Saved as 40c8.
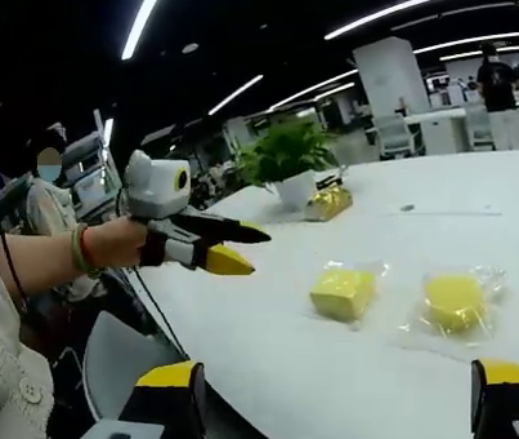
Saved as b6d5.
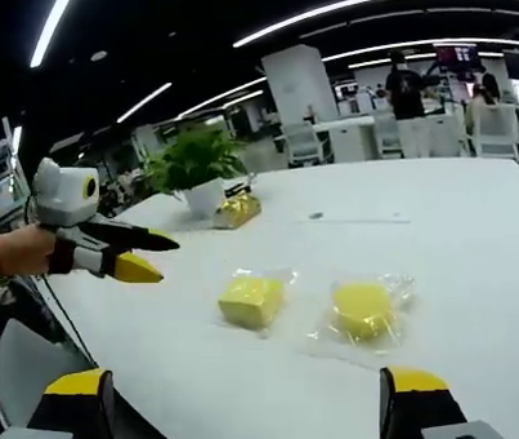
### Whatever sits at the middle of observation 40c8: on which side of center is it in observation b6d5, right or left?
left

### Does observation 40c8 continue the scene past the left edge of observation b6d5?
yes

